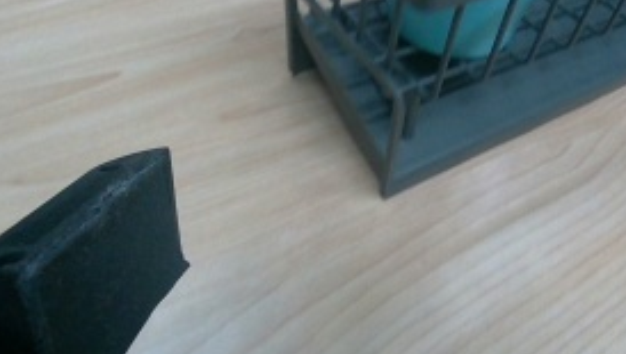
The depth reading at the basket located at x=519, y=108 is 9 in.
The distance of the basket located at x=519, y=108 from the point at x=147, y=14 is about 9 in.
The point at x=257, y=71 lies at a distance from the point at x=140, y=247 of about 8 in.
